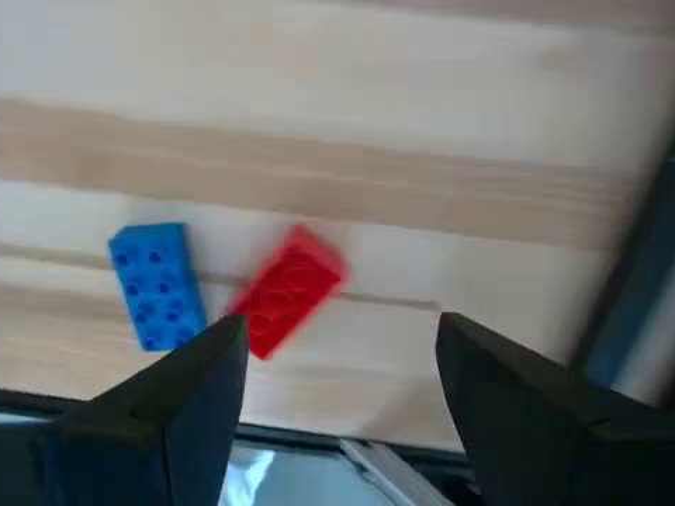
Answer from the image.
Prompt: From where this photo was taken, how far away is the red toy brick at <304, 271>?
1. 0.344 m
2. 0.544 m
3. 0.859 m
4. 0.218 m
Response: 4

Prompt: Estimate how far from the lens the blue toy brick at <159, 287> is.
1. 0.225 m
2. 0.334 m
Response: 1

